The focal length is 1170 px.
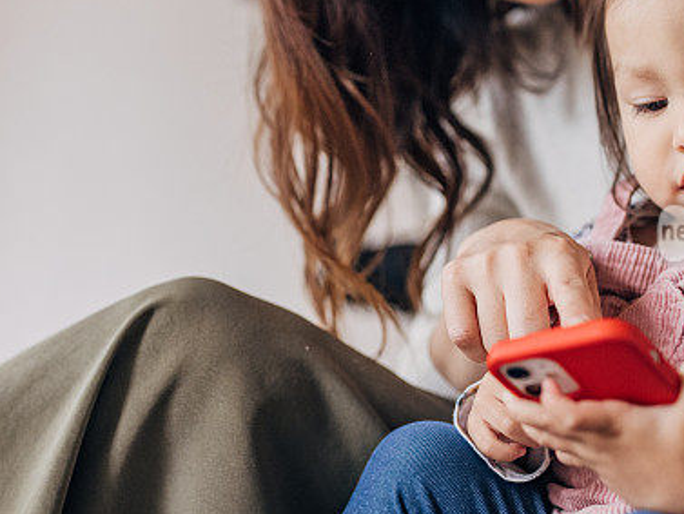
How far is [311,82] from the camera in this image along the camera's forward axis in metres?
1.28

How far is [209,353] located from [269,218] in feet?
7.46

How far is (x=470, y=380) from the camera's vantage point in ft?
3.38

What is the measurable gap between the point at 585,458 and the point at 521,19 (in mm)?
827

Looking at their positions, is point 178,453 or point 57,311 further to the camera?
point 57,311

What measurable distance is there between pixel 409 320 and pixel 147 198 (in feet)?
5.66

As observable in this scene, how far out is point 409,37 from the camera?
53.9 inches

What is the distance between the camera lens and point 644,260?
0.88 meters

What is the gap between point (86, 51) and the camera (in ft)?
10.3

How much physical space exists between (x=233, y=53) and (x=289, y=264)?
574 millimetres

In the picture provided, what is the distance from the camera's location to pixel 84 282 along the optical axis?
10.3 feet

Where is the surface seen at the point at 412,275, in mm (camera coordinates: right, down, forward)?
(78, 20, 1299)

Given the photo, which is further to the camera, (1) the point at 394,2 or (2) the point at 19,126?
(2) the point at 19,126

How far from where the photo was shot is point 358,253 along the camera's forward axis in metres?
1.33

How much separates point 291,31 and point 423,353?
39 centimetres

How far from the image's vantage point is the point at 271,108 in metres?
1.36

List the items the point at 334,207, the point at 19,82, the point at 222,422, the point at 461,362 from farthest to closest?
the point at 19,82 → the point at 334,207 → the point at 461,362 → the point at 222,422

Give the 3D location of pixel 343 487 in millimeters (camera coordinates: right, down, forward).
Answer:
(1, 174, 890)

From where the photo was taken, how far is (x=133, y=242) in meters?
3.14

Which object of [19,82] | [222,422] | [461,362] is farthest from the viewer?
[19,82]

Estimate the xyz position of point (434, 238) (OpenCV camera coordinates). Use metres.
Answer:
(0.10, -0.02, 1.33)

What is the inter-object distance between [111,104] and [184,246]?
1.40 feet

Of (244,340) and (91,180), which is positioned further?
(91,180)
